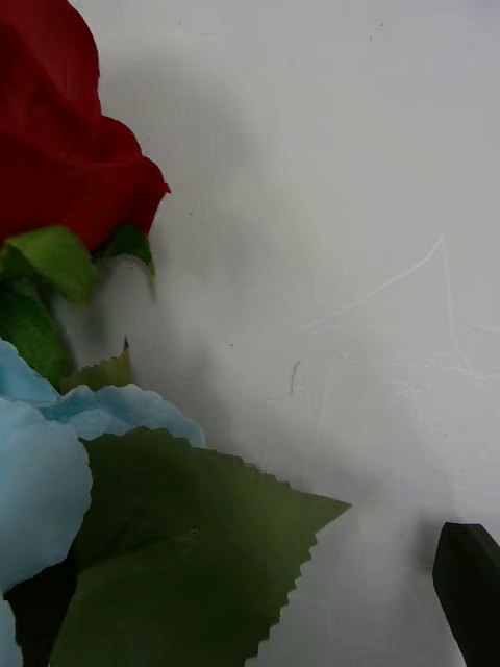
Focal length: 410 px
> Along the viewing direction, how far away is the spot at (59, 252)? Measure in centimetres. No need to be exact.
10
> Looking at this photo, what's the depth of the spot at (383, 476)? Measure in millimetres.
109
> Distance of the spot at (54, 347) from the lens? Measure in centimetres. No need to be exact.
11
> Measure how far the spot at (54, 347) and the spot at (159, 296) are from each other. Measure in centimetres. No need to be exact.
3
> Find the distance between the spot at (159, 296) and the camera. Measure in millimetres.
119
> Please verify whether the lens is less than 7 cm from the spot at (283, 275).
no
